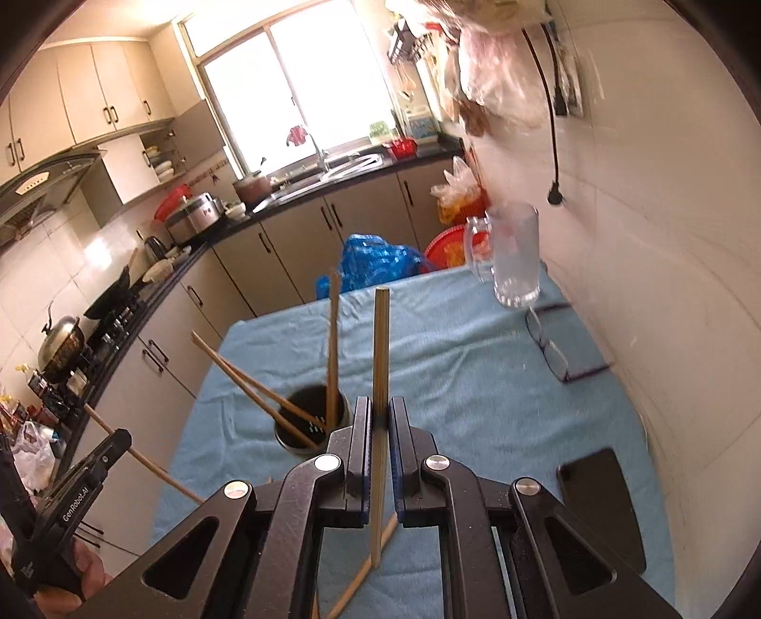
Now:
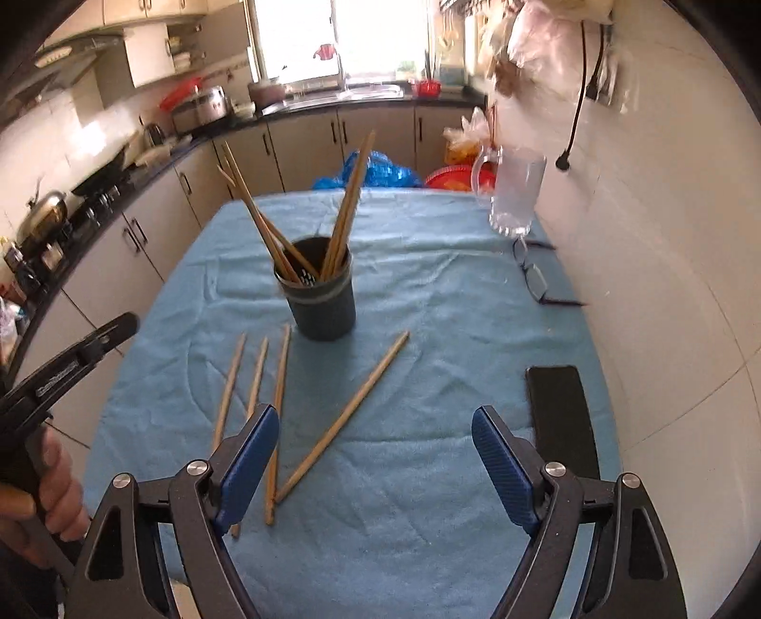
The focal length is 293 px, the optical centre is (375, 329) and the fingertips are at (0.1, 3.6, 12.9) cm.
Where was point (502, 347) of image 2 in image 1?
[530, 451]
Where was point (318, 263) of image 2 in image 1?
[321, 412]
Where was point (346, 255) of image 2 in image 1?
[343, 405]
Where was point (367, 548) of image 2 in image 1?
out of view
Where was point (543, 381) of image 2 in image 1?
[577, 477]
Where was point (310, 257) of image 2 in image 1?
[310, 409]
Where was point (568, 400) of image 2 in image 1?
[605, 487]
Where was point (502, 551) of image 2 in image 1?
out of view
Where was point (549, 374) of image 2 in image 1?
[583, 465]
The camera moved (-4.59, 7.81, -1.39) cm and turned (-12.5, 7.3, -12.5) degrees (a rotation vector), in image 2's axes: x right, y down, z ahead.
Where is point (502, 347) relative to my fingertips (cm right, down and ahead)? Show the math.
Same point in image 1: (530, 451)
Lens distortion: too large to triangulate
Depth ≈ 32.9 cm
Right of the camera ≈ 15.3 cm
Down from the camera ≈ 2.2 cm
Offset = (right, down, depth) - fingertips = (15.3, 2.2, 32.9) - (0.1, 3.6, 12.9) = (15.2, -1.4, 20.0) cm
If I closed now, would that point be between the fingertips? no
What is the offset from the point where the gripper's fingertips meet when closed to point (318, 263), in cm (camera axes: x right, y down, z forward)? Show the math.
Same point in image 1: (321, 412)
Lens distortion: too large to triangulate
Depth ≈ 32.5 cm
Right of the camera ≈ -6.5 cm
Down from the camera ≈ -7.6 cm
Offset = (right, down, depth) - fingertips = (-6.5, -7.6, 32.5) - (0.1, 3.6, 12.9) = (-6.6, -11.2, 19.6) cm
If I closed now, would that point be between the fingertips? no
